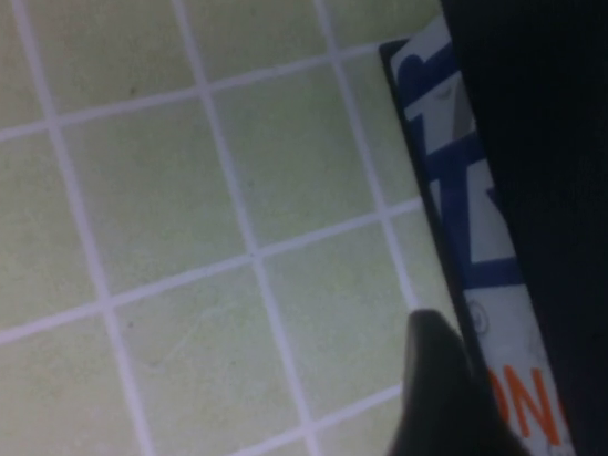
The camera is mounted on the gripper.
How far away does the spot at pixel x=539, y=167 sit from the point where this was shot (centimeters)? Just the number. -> 16.7
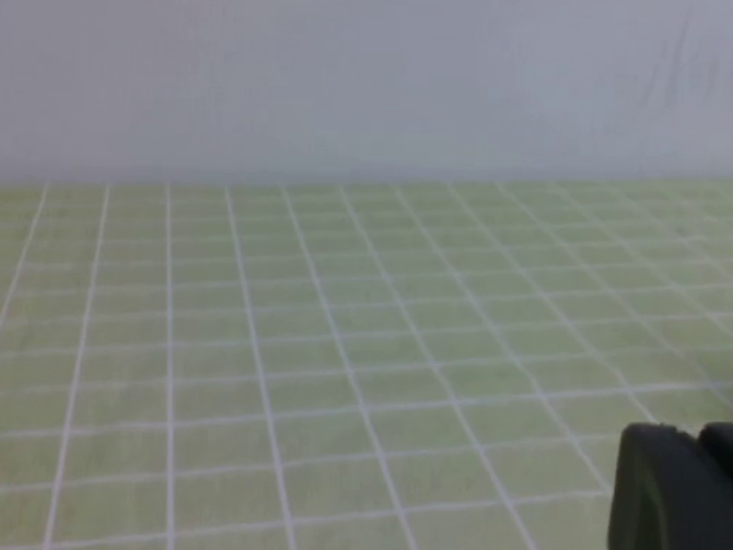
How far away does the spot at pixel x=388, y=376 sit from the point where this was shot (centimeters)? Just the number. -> 52.3
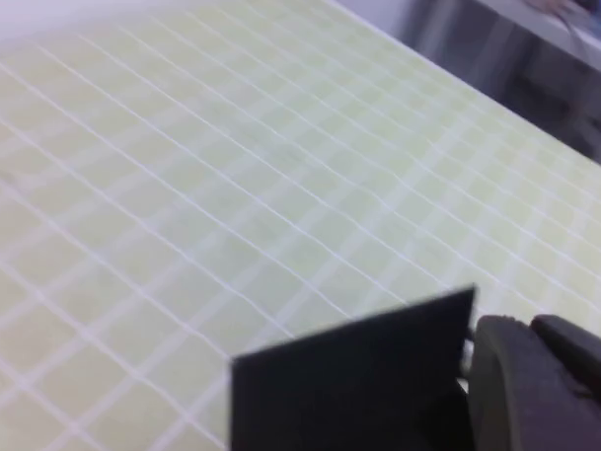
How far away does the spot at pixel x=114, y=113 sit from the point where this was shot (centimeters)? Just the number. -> 53.6
